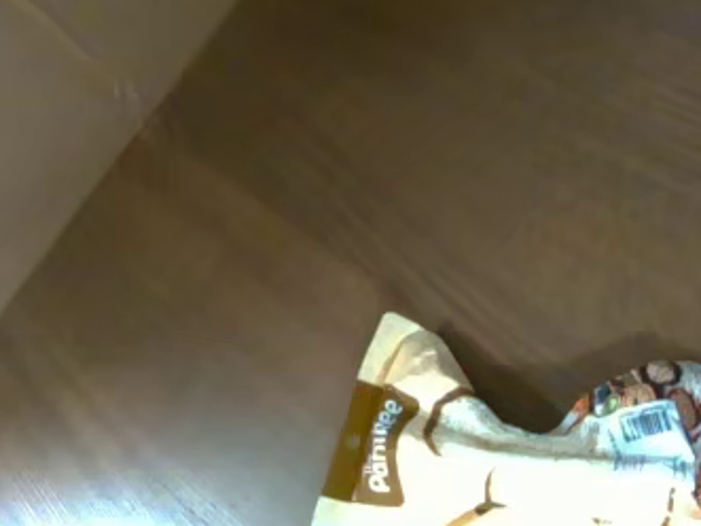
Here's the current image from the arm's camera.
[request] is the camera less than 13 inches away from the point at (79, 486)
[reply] No.
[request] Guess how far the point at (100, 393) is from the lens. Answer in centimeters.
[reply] 51.7 centimeters.
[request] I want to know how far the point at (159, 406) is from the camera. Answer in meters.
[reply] 0.491 meters.
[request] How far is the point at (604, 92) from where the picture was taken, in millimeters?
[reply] 437 millimeters.
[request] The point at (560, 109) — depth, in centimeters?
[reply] 44.6 centimeters.
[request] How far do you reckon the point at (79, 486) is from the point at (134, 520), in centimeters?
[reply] 5.7 centimeters.
